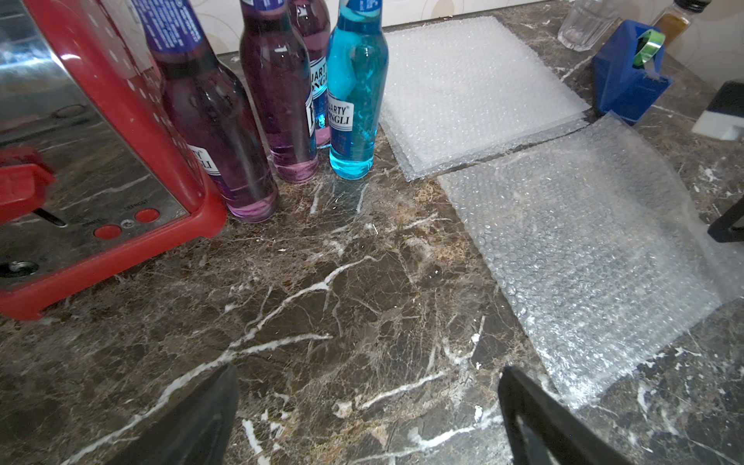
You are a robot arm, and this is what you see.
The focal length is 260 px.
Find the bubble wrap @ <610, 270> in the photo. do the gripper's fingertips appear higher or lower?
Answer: lower
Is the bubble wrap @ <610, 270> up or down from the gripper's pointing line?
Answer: down
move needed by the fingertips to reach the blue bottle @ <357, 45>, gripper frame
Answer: left by 8 millimeters; up by 117 millimeters; forward by 174 millimeters
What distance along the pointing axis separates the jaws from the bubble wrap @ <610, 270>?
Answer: 189 millimeters
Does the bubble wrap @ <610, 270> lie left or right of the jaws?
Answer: right
